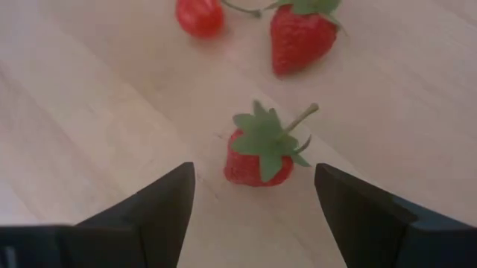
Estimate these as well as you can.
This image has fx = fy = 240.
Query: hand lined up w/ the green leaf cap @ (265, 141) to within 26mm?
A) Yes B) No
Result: A)
